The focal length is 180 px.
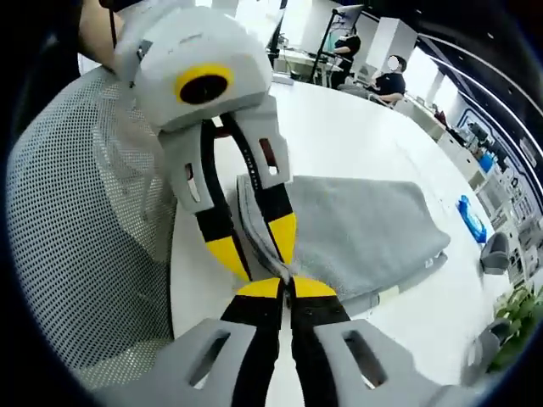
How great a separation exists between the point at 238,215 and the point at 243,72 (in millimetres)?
169

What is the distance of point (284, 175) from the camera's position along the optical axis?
12.8 centimetres

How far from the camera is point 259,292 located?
0.285 feet

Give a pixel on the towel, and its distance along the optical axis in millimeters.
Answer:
[356,220], 229 millimeters

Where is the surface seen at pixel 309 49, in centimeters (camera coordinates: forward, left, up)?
(322.7, -66.8, 360.7)

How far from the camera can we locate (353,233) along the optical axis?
0.214 m

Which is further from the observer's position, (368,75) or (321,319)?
(368,75)

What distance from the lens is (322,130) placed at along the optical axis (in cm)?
39.8

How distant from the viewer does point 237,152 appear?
28.7 centimetres

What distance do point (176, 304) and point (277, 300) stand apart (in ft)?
0.410

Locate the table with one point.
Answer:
(339, 127)

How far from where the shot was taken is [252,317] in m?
0.064

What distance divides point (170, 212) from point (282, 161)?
15.9 centimetres

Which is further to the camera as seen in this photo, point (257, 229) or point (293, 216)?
point (257, 229)

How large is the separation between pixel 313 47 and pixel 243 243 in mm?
4836

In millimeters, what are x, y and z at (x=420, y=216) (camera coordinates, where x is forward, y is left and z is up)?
(257, -256, -36)

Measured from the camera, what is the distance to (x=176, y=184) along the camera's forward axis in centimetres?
11.1

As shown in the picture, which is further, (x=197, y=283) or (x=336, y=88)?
(x=336, y=88)

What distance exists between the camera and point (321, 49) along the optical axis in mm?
1369
